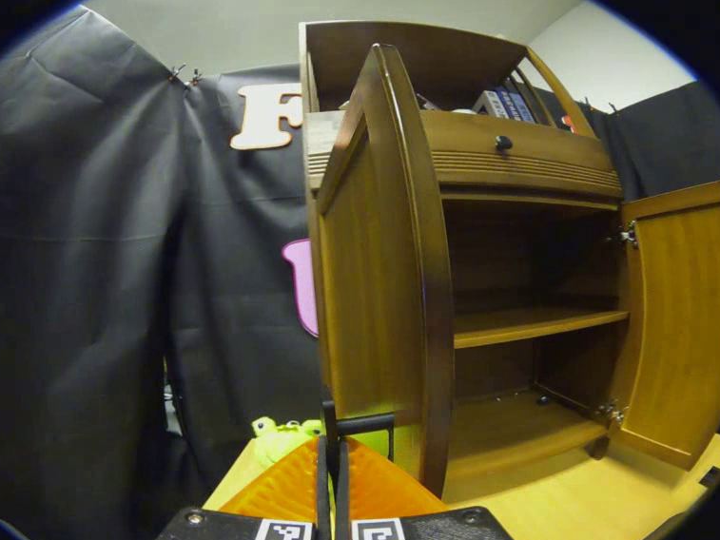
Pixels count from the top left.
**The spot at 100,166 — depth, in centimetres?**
~40.1 centimetres

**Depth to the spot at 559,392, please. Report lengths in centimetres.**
~58.8 centimetres

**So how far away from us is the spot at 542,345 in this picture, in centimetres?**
~70.1 centimetres

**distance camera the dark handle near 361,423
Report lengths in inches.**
~4.8 inches

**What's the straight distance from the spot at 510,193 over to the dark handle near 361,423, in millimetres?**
~393 millimetres

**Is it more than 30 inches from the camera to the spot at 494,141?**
no

